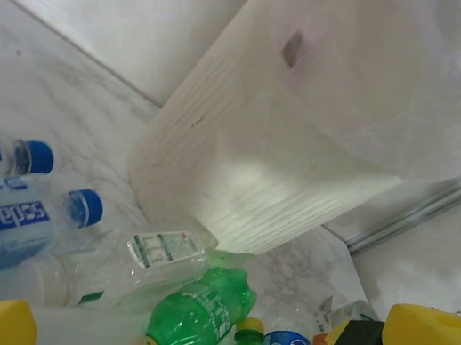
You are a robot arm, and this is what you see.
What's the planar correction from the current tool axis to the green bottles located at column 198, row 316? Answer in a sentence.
The gripper should go 10 mm to the left and 147 mm down.

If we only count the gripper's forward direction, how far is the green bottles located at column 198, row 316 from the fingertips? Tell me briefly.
Roughly 142 mm.

